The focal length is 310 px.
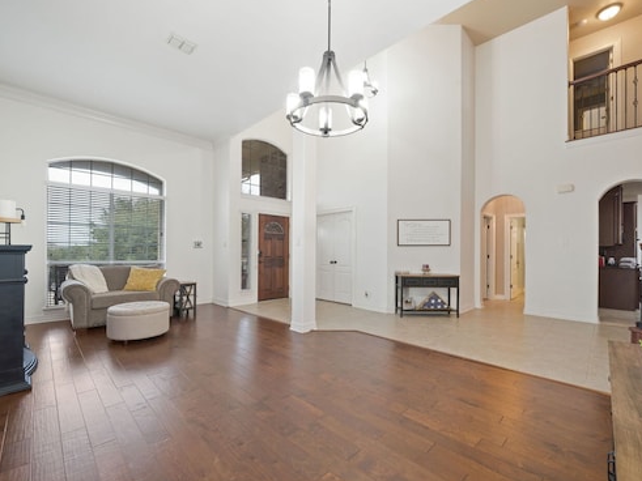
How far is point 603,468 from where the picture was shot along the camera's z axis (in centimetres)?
154

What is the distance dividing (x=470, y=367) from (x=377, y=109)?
486cm

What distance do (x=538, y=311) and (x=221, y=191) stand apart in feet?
20.4

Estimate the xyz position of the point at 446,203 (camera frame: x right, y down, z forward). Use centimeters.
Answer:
(231, -67, 574)

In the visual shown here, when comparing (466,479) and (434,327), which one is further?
(434,327)

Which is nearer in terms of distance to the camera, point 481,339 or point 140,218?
point 481,339

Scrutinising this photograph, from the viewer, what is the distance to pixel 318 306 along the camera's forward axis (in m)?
6.21

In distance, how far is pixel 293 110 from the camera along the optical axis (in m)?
2.68

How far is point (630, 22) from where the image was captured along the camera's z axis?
18.9ft

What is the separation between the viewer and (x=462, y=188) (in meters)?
5.72

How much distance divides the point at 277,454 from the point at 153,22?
380 centimetres

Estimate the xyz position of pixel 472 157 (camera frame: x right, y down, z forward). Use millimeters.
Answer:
(2972, -1610, 6133)

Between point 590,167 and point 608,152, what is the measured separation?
0.99 ft

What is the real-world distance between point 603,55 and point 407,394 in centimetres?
787

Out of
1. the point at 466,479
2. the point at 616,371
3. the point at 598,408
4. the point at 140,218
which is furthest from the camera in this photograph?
the point at 140,218

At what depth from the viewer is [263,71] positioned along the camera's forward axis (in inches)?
151

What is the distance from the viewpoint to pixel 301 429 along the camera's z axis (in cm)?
191

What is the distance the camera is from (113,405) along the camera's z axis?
220 centimetres

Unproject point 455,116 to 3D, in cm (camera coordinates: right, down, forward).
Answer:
(247, -225, 578)

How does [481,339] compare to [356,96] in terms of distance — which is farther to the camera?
[481,339]

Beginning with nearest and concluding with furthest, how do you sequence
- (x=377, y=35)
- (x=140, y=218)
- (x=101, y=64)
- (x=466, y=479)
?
(x=466, y=479), (x=377, y=35), (x=101, y=64), (x=140, y=218)

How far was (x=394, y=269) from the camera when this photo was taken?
18.9 feet

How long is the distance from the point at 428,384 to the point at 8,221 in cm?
385
